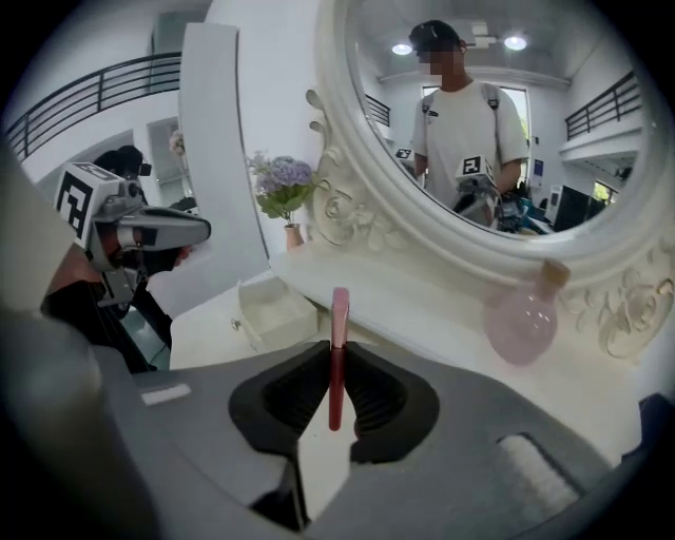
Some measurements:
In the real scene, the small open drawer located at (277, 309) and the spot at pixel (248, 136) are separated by 67 cm, point to point.
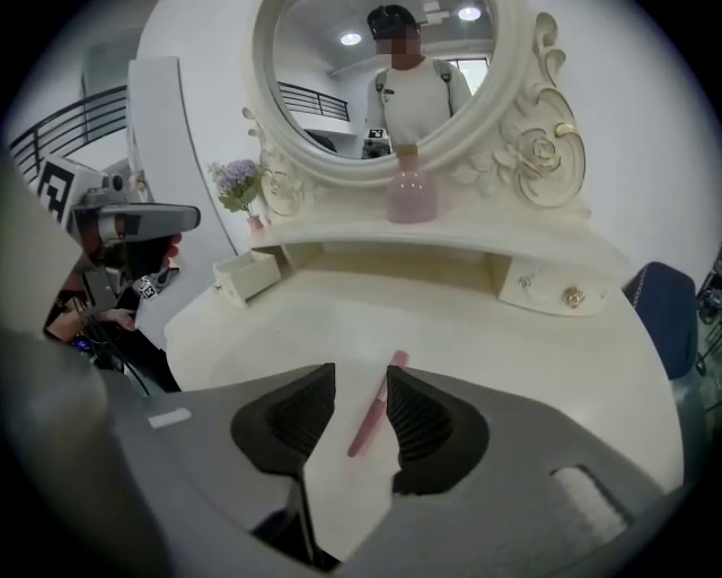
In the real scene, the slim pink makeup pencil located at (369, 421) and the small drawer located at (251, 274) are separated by 31 cm, point to point.
